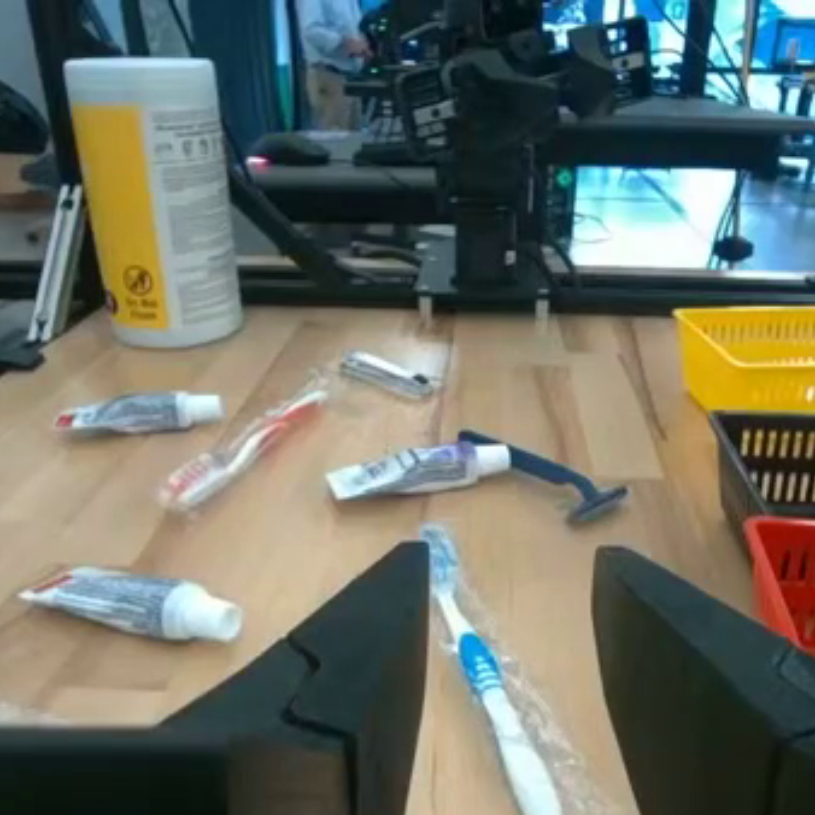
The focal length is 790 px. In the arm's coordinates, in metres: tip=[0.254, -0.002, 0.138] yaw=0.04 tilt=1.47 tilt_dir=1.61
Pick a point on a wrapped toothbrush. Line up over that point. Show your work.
Wrapped toothbrush: pixel (495, 690)
Spot straight below the gripper: below the picture
Gap right in the picture ~ 0.007 m
Gap up in the picture ~ 0.132 m
Picture right, in the arm's axes = (cos(yaw), sin(yaw)) = (cos(0.04), sin(0.04)) = (0.999, 0.040)
Picture up, in the arm's axes = (-sin(yaw), cos(yaw)) = (-0.040, 0.999)
Move = gap right * picture right + gap up * picture up = 0.007 * (0.999, 0.040) + 0.132 * (-0.040, 0.999) = (0.002, 0.132) m
Target = tip + move = (0.254, -0.002) + (0.002, 0.132) = (0.256, 0.130) m
Distance to move = sqrt(0.002**2 + 0.132**2) = 0.132 m
Lined up already (within 0.02 m)? 0.132 >= 0.02, so no
